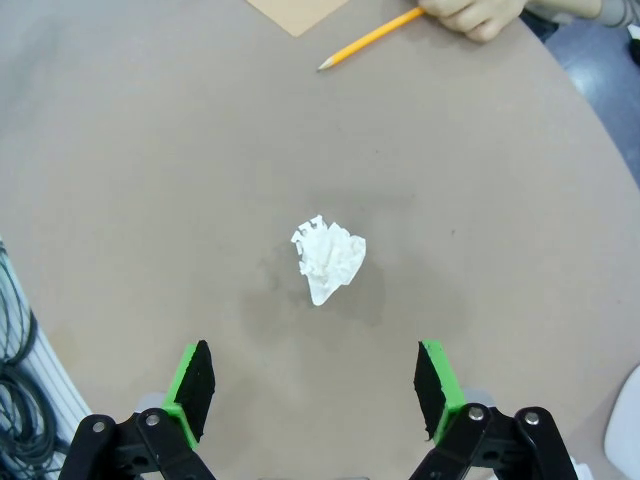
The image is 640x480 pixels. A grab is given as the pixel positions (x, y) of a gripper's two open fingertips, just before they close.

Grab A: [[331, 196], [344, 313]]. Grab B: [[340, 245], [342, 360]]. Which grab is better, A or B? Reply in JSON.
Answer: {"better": "A", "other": "finger_hits_object"}

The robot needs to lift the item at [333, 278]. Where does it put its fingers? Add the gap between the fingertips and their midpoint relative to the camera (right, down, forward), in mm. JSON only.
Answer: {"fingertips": [[289, 268], [379, 249]], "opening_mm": 70, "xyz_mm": [11, 8, 275]}

